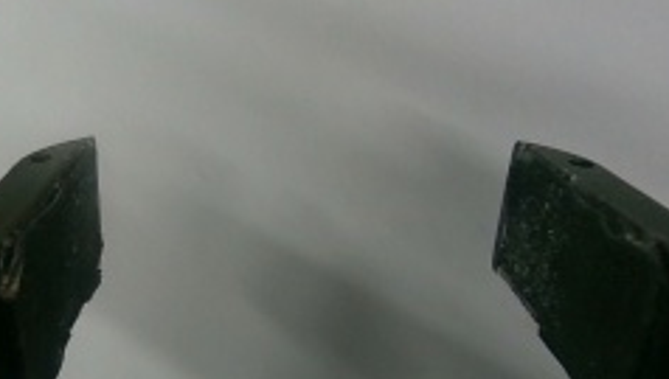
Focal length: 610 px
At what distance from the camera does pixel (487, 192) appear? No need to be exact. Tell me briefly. Maybe 0.15 metres.
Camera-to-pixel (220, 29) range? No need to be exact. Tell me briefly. Estimated at 0.16 metres.
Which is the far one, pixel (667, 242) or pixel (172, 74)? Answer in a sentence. Pixel (172, 74) is the farther one.
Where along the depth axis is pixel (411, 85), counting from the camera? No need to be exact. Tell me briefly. 0.16 metres or so.
